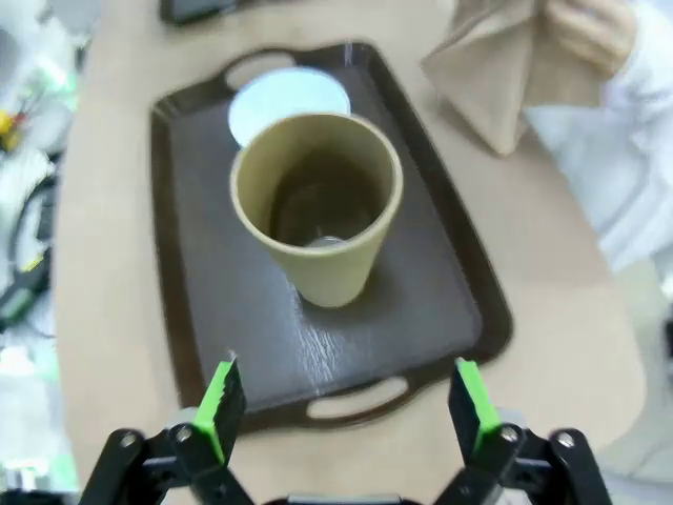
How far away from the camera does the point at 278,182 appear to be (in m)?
0.246

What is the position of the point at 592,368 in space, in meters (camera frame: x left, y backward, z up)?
(-0.247, -0.301, -0.103)

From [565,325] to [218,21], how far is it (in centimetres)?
61.7

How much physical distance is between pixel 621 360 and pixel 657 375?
3.974 ft

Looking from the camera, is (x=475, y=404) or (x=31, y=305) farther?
(x=31, y=305)

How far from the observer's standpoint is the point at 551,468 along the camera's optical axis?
0.259 feet

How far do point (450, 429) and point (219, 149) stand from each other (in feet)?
1.190

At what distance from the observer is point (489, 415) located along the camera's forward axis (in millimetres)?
97

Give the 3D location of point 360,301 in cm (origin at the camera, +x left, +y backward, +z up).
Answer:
(-1.9, -32.9, -3.4)

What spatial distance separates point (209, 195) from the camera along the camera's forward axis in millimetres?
372

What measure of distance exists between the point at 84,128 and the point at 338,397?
0.485 metres

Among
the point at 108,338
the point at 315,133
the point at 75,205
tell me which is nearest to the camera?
the point at 315,133

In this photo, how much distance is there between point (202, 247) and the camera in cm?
35.3

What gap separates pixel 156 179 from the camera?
0.363m

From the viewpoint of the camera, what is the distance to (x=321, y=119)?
207 millimetres

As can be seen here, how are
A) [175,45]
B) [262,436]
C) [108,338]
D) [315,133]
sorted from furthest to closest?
1. [175,45]
2. [108,338]
3. [262,436]
4. [315,133]

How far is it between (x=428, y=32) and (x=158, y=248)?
447 mm

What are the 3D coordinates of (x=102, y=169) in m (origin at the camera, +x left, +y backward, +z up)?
(0.294, -0.402, 0.116)

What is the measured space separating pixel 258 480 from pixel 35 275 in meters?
0.484

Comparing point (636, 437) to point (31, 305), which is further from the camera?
point (636, 437)

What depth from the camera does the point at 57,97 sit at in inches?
25.93

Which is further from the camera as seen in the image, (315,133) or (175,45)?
(175,45)

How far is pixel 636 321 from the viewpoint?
3.586 feet
